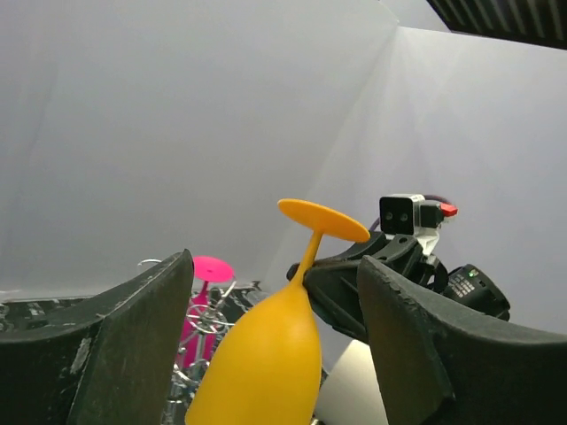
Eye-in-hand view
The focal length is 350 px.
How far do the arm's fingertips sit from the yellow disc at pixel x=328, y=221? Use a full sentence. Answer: Measured at the fingertips, my distance to the yellow disc at pixel x=328, y=221 is 4.3 in.
